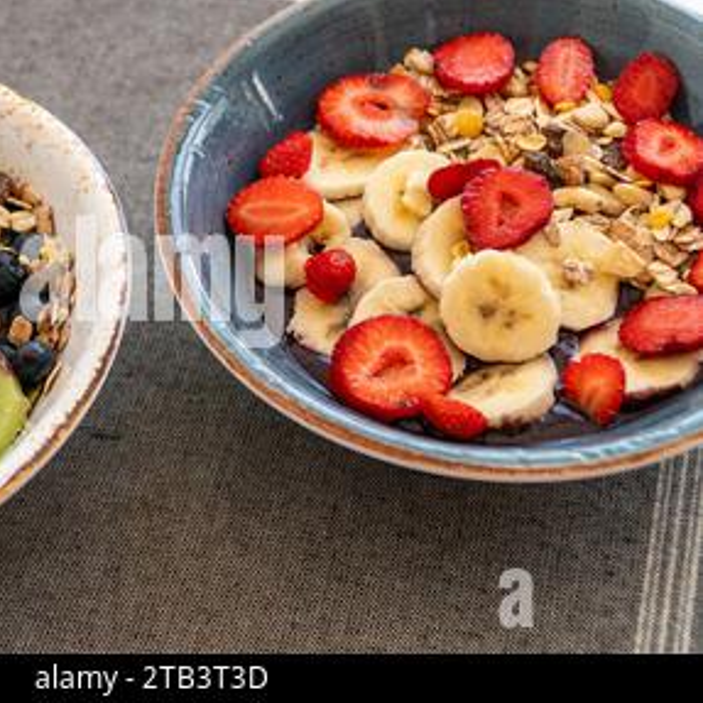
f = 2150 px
Tell me the distance from the camera to the spot at pixel (89, 79). [centimeters] Round it.
70 cm.

How far do you reckon the spot at pixel (466, 540) is from the sliced strawberry at (388, 366) in centimeters? Round it.
5 cm.

how far between the spot at pixel (696, 390) and the banana slice at (500, 307)
[centimeters] Round it.
5 cm.

How much distance separates the camera from the sliced strawberry at (388, 366) in centimeters? Round it.
56 cm.

Work out how far the banana slice at (500, 307) is from the camera's viewpoint. [centimeters] Round it.
56 cm.

From where this photo was taken, how far away is the spot at pixel (466, 540) in centimeters? Round it.
56 cm.

